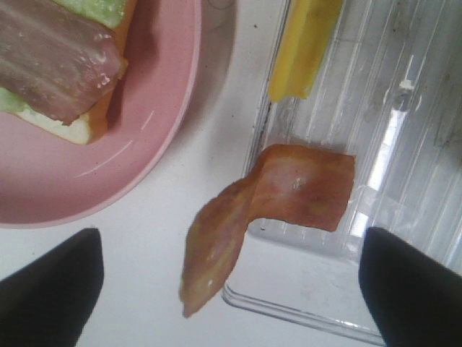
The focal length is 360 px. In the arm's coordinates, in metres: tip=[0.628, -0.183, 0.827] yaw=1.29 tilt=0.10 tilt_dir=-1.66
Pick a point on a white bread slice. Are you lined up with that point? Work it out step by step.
White bread slice: pixel (89, 128)
Going straight down, the gripper lands at: (234, 236)
Gap right in the image: about -0.075 m
Gap up in the image: about 0.022 m
Image right, in the arm's axes = (cos(yaw), sin(yaw)) = (cos(1.29), sin(1.29)) = (0.277, 0.961)
Image up, in the arm's axes = (-sin(yaw), cos(yaw)) = (-0.961, 0.277)
Move = gap right * image right + gap up * image up = -0.075 * (0.277, 0.961) + 0.022 * (-0.961, 0.277) = (-0.042, -0.066) m
Target = tip + move = (0.628, -0.183) + (-0.042, -0.066) = (0.586, -0.249) m
Distance to move = sqrt((-0.042)^2 + (-0.066)^2) = 0.078 m
Lined up (within 0.02 m)? 0.078 >= 0.02, so no
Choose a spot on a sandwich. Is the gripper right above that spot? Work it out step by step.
Sandwich: pixel (63, 64)
Going straight down, the gripper lands at: (234, 236)
Gap right in the image: about -0.080 m
Gap up in the image: about 0.052 m
Image right, in the arm's axes = (cos(yaw), sin(yaw)) = (cos(1.29), sin(1.29)) = (0.277, 0.961)
Image up, in the arm's axes = (-sin(yaw), cos(yaw)) = (-0.961, 0.277)
Move = gap right * image right + gap up * image up = -0.080 * (0.277, 0.961) + 0.052 * (-0.961, 0.277) = (-0.072, -0.062) m
Target = tip + move = (0.628, -0.183) + (-0.072, -0.062) = (0.556, -0.245) m
Distance to move = sqrt((-0.072)^2 + (-0.062)^2) = 0.095 m
Lined up (within 0.02 m)? 0.095 >= 0.02, so no
